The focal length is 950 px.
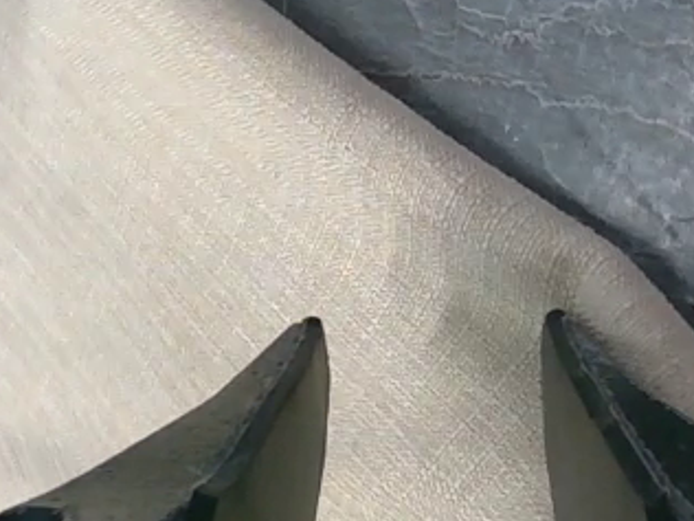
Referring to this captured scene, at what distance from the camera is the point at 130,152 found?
0.217m

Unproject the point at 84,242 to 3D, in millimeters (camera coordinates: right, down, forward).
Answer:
(-62, -4, 234)

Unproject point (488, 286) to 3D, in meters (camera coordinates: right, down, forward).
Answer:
(0.024, 0.004, 0.157)

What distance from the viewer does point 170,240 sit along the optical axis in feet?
0.696

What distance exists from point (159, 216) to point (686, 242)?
0.120m

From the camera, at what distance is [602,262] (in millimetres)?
141

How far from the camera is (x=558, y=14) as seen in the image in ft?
0.478

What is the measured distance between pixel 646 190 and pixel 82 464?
0.164 meters

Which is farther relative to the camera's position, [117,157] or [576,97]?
[117,157]

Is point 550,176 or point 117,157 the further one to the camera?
point 117,157

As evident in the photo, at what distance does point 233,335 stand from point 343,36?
6.6 centimetres

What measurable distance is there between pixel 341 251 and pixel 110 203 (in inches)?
2.84

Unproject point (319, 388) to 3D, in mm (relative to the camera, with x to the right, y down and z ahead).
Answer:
(-3, 17, 133)

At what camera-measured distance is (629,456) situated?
3.52 inches

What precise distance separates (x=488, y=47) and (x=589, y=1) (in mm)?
20

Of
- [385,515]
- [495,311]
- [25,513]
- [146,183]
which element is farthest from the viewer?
[146,183]

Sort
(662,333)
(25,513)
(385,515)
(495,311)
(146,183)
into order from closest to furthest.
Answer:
(25,513) < (662,333) < (495,311) < (385,515) < (146,183)

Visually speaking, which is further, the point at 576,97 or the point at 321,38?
the point at 321,38

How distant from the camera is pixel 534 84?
150 mm

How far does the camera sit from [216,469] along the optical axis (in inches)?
3.54

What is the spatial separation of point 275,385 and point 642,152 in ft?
0.217

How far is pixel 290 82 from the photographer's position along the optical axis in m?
0.177

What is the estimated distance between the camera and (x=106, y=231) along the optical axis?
22.8 centimetres
